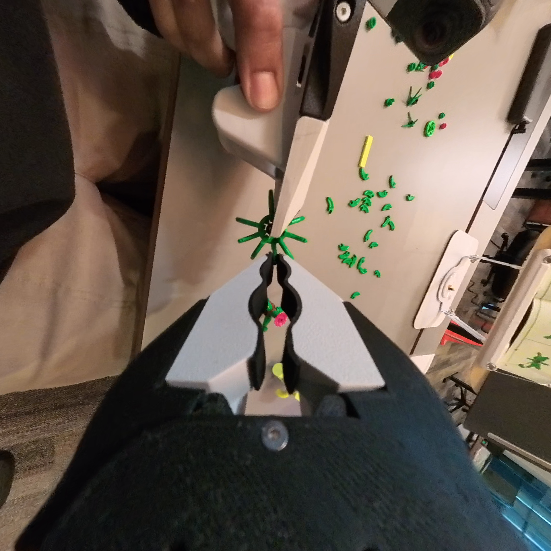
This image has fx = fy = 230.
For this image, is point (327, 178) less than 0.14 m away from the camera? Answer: No
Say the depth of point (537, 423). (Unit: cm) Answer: 38 cm or so.
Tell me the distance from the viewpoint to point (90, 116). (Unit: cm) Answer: Its depth is about 18 cm.
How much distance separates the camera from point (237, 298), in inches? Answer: It's roughly 4 in from the lens.
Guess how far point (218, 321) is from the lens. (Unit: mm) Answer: The camera is 84 mm from point (218, 321).
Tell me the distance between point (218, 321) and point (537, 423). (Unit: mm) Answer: 585 mm or so.
